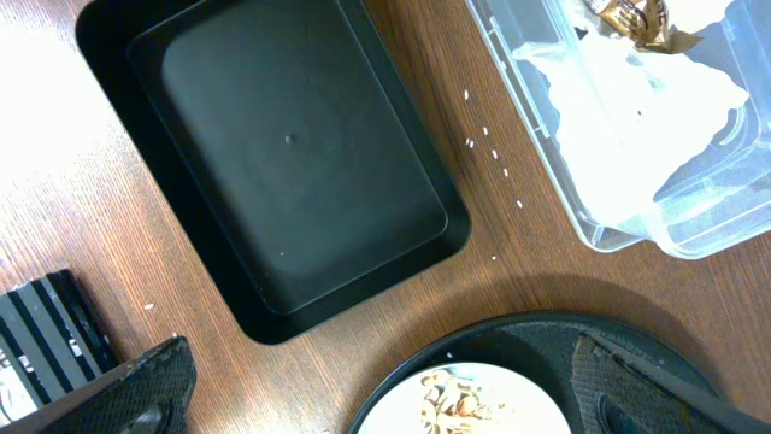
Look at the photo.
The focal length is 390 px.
the black rectangular tray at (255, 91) relative to the jaws, all three axes please
10.3 centimeters left, 2.7 centimeters up, 25.0 centimeters forward
distance left right from fingers to the gold wrapper?
20.8 centimeters right
The gold wrapper - up or down from the tool axis in the wrist image?
up
From the fingertips, how far forward (along the gripper axis) is the gold wrapper?
25.5 centimeters
